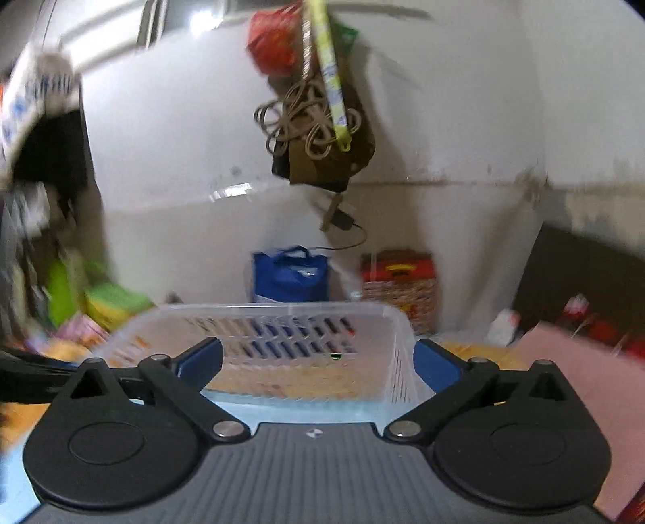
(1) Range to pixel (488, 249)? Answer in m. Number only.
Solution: 1.006
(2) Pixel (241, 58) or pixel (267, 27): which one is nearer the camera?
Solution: pixel (267, 27)
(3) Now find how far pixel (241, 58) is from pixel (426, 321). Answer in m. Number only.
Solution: 1.177
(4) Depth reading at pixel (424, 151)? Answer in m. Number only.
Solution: 0.928
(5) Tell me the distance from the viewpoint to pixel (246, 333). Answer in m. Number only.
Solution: 0.296
